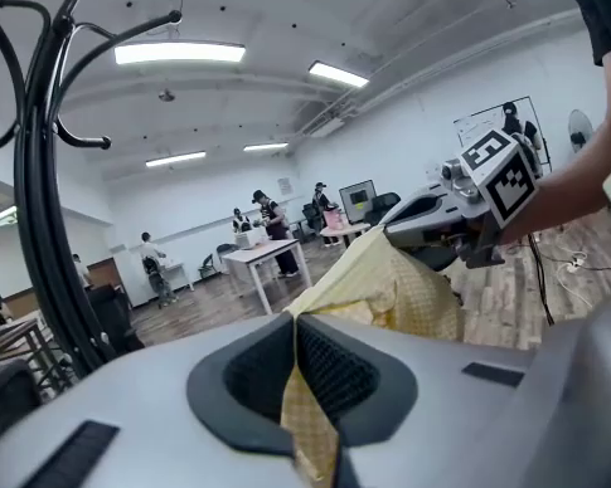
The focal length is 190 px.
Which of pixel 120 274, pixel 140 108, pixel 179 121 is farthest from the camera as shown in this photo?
pixel 120 274

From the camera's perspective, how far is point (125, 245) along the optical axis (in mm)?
3423

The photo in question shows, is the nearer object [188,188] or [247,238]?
[247,238]

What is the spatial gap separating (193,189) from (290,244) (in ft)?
11.92

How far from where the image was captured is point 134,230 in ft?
11.61

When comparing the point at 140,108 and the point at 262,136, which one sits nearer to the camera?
the point at 140,108

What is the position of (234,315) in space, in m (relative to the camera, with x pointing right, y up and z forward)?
(-0.965, -1.010, 2.485)

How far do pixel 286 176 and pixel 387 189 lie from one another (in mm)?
3273

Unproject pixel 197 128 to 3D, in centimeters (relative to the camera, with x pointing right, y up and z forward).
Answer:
(-223.3, 236.3, 312.7)

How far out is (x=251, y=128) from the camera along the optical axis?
397.6cm

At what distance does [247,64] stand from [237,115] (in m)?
1.28

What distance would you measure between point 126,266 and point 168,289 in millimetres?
1348

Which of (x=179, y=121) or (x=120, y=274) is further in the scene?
(x=120, y=274)

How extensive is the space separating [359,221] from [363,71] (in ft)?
11.06

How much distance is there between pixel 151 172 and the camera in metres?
3.67

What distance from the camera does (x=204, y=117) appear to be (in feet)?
9.42

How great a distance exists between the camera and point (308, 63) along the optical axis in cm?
243.6

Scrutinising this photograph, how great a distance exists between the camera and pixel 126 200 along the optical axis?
11.064 feet

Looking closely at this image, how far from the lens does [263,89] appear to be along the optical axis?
8.377ft

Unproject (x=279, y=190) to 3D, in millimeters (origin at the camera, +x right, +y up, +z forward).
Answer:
(-833, 1698, 5802)

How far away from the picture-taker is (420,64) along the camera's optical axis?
7.641 feet

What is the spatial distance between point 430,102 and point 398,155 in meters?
1.24

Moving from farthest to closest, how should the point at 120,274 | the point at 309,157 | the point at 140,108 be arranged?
1. the point at 309,157
2. the point at 120,274
3. the point at 140,108
